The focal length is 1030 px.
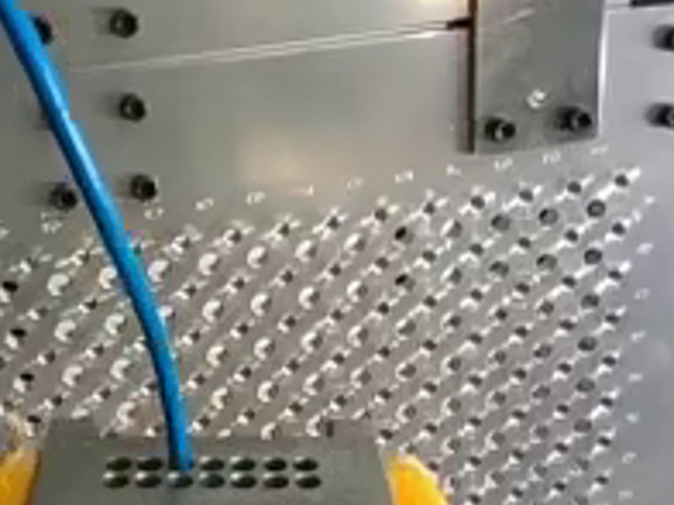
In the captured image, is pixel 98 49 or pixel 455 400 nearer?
pixel 98 49

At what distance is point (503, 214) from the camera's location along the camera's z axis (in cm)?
43.7

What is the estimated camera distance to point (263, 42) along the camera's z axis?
39.0cm

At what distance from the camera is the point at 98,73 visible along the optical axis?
14.85 inches

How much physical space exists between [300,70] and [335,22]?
0.069 ft

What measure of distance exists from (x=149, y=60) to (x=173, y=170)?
0.042m

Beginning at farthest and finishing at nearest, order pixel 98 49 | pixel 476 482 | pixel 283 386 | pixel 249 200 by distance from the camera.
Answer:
pixel 476 482 → pixel 283 386 → pixel 249 200 → pixel 98 49

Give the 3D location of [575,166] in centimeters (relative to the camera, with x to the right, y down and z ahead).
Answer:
(9.4, -3.4, 43.7)

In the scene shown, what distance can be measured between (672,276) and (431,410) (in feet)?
0.378

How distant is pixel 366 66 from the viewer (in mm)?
403

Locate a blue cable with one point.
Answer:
(101, 211)

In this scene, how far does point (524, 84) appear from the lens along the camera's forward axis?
0.416m

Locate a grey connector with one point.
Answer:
(214, 482)

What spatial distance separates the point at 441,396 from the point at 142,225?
15.2 centimetres

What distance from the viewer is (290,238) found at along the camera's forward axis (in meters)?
0.416

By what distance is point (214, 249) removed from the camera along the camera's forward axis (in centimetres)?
40.9

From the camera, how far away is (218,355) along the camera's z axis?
427 millimetres

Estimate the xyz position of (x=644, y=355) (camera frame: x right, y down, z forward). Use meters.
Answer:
(0.133, 0.046, 0.474)

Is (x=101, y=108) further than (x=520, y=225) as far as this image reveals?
No
